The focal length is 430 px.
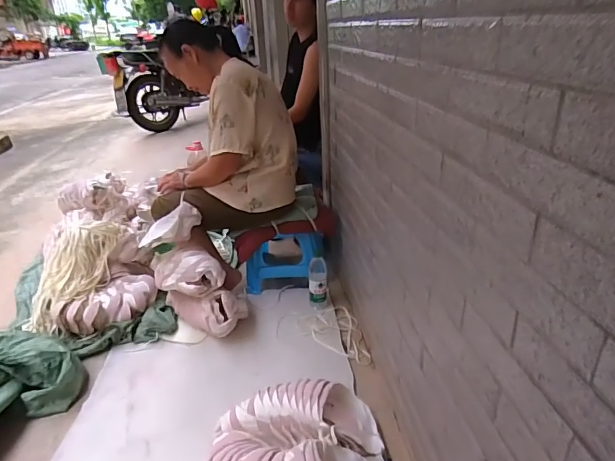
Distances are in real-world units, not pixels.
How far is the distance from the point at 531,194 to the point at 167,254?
122.6 centimetres

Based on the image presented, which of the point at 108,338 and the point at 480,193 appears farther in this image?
the point at 108,338

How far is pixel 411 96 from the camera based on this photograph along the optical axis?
0.81 metres

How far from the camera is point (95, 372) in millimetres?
1385

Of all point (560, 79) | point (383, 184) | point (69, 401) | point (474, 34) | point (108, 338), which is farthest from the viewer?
point (108, 338)

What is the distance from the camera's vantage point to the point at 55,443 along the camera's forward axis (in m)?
1.17

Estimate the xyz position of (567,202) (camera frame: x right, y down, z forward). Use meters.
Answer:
(0.252, -0.027, 0.418)

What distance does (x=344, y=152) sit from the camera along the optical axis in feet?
4.82

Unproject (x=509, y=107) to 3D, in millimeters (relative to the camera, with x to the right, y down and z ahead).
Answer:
(234, -142, 499)

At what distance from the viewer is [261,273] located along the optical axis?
167.3cm

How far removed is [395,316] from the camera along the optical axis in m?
1.04

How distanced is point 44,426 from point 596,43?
1.47 m

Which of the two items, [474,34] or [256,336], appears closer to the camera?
[474,34]

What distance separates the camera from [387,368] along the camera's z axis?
1.15 metres

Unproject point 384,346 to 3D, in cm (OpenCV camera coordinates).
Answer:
(20.6, 31.3, 116.5)

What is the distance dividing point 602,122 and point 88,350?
1544 millimetres

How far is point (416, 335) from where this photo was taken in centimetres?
89.4

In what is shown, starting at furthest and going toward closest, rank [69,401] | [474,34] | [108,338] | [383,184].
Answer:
[108,338], [69,401], [383,184], [474,34]

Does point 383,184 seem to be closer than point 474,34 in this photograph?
No

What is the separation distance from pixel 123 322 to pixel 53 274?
30.0 cm

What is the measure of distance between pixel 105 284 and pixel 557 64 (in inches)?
60.77

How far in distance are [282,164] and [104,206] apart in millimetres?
1034

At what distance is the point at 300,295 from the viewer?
1613mm
